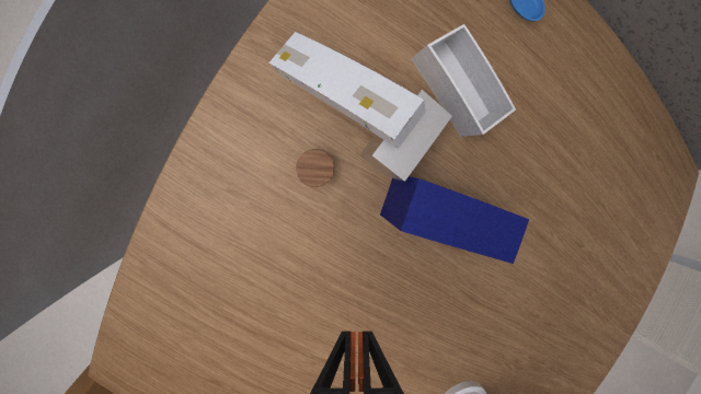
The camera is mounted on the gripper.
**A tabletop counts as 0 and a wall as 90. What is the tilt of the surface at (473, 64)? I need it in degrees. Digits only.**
90

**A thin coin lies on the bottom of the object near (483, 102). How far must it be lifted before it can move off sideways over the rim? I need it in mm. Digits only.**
59

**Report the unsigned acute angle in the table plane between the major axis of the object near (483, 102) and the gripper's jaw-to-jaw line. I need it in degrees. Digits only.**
56

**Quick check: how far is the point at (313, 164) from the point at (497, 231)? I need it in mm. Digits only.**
226

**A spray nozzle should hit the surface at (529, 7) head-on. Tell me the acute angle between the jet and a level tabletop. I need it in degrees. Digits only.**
89

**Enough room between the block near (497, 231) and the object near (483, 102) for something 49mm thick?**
yes

